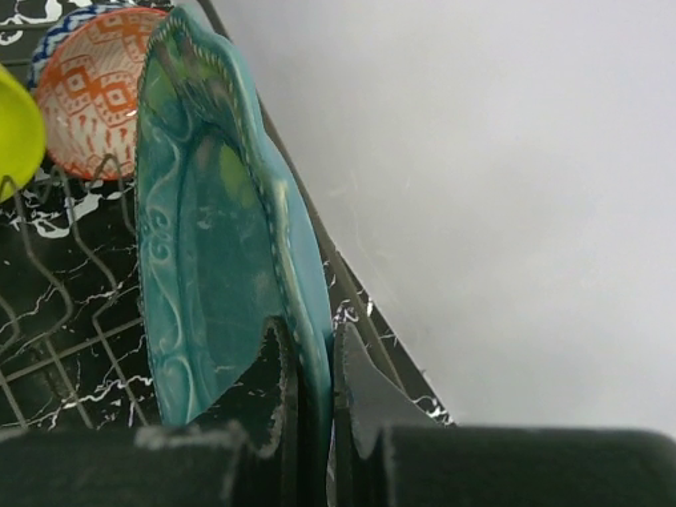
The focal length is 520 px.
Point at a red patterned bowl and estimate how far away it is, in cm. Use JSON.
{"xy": [87, 85], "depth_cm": 31.1}
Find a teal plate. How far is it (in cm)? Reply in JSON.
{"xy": [229, 252], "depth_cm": 18.6}
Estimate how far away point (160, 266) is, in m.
0.24
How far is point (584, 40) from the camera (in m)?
0.28
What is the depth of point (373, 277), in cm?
49.8
